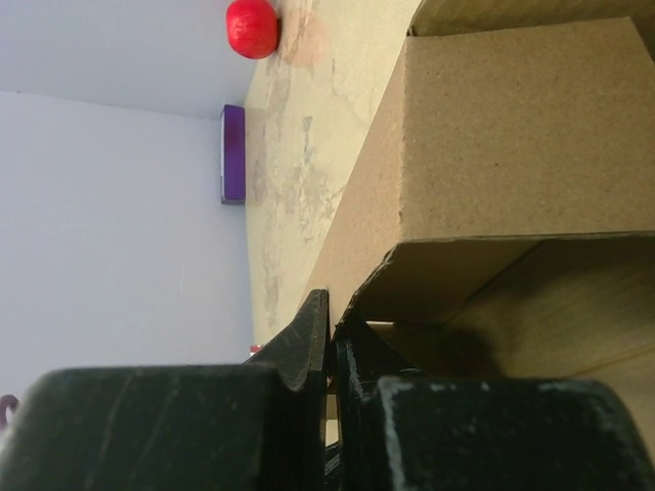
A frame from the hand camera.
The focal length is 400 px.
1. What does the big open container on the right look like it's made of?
It looks like brown corrugated cardboard.
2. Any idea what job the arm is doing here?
It seems to be folding or moving a flap on a cardboard box.
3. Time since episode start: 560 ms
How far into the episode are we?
We're 560 ms in.
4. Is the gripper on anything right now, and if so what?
Yes, its fingers seem to be closed on the edge of a cardboard flap.
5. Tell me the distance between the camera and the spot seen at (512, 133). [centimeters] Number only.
7.4
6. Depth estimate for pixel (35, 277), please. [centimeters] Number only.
65.5
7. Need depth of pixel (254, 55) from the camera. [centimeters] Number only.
57.2
